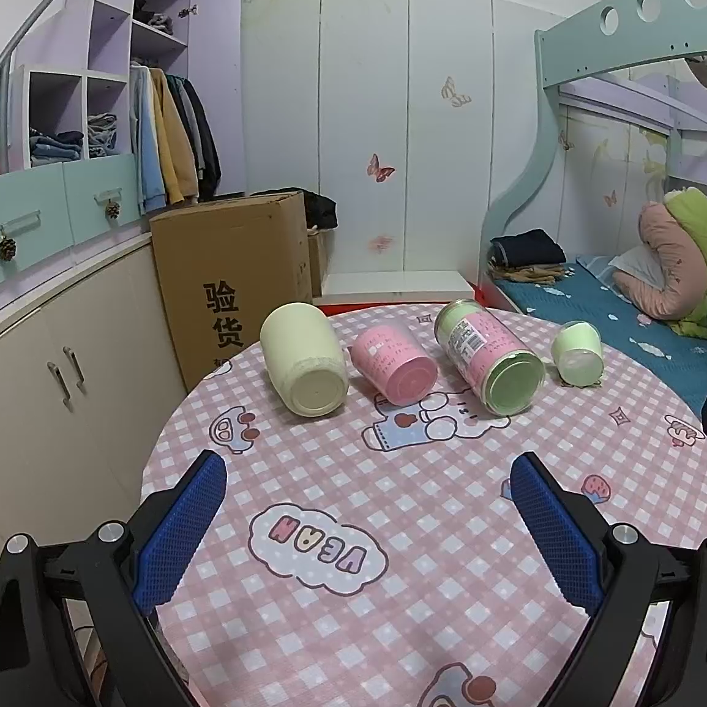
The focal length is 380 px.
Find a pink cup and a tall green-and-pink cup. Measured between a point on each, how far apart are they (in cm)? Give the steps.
Pink cup: at (393, 364), depth ~ 32.9 cm
Tall green-and-pink cup: at (487, 364), depth ~ 31.3 cm
Gap in the image plane ~ 8.0 cm
Depth gap = 32.9 - 31.3 = 1.6 cm
Distance = sqrt(gap in the image plane**2 + depth gap**2) = sqrt(8.0**2 + 1.6**2) = 8.2 cm
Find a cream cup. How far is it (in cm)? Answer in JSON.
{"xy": [303, 367], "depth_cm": 30.6}
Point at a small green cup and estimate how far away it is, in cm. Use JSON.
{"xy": [577, 352], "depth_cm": 34.8}
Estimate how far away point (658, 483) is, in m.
0.232
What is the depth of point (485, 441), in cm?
30.4
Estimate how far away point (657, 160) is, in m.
1.405
